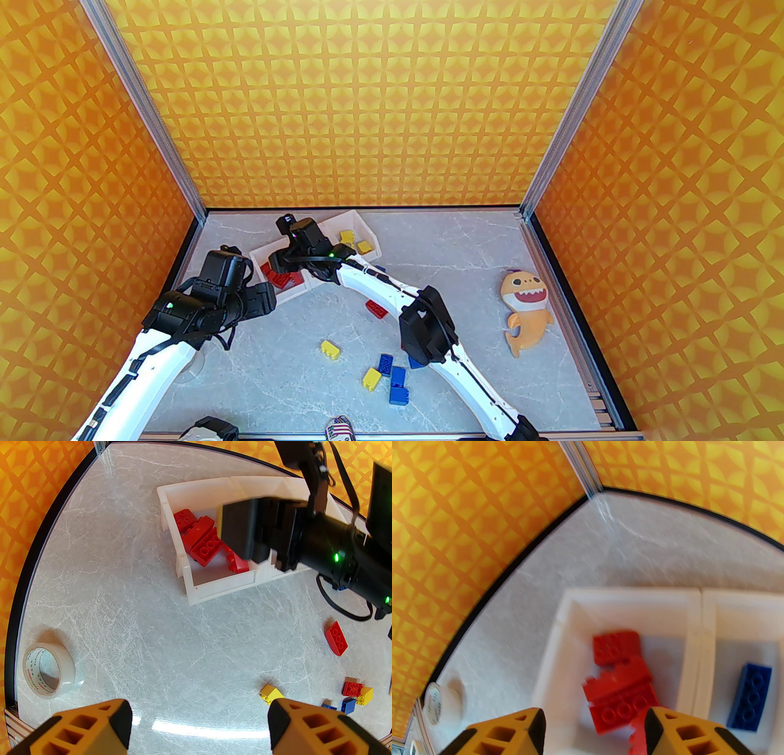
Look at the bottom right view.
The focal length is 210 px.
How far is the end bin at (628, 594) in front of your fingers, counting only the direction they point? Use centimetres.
9.9
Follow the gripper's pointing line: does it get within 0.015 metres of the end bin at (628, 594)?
No.
